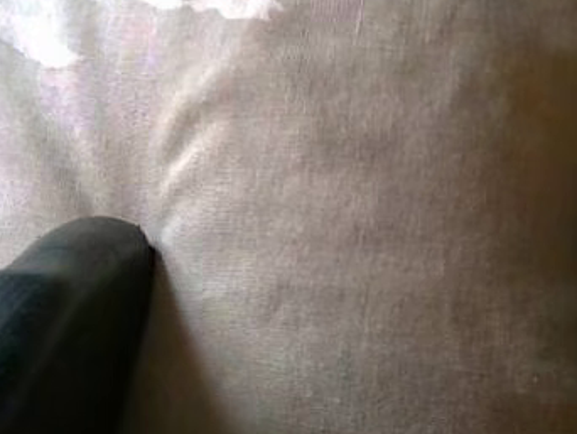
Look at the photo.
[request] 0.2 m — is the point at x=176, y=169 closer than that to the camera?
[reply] Yes.
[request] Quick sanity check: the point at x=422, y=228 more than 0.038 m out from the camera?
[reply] Yes.
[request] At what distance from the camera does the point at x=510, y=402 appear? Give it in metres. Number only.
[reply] 0.077
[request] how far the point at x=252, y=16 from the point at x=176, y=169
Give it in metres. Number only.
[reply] 0.025
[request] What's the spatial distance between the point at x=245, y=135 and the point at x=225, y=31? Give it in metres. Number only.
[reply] 0.017
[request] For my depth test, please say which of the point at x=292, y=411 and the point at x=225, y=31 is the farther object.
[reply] point at x=225, y=31
